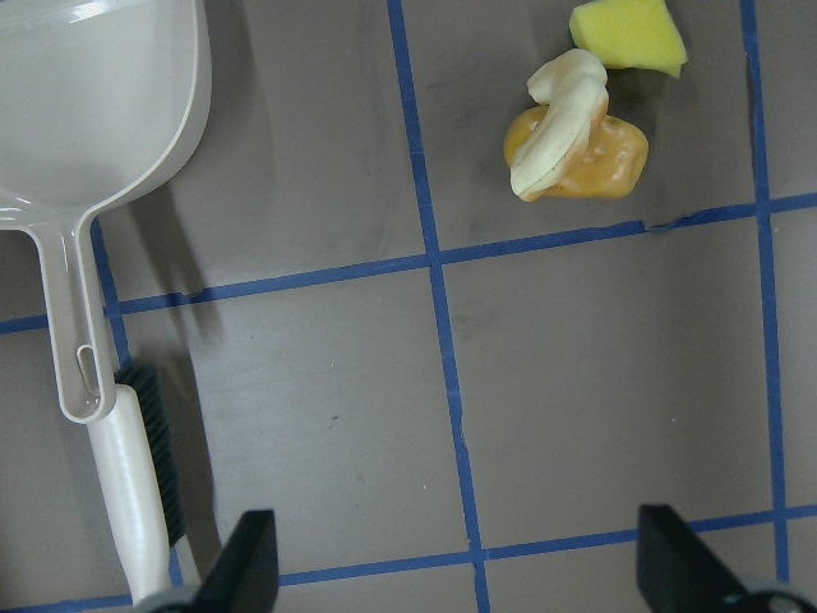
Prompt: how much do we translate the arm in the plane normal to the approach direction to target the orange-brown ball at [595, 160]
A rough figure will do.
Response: right by 10 cm / up by 13 cm

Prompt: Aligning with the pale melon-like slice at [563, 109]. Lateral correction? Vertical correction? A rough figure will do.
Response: right by 7 cm / up by 15 cm

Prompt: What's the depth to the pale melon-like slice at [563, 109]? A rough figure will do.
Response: approx. 34 cm

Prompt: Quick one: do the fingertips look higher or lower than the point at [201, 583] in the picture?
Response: higher

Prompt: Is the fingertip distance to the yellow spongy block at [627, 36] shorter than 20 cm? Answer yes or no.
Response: no

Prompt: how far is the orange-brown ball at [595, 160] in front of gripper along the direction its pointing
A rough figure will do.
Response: approx. 22 cm

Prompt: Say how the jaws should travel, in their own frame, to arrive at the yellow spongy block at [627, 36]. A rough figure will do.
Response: right by 12 cm / up by 21 cm / forward by 24 cm

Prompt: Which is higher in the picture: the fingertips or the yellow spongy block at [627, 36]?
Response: the yellow spongy block at [627, 36]

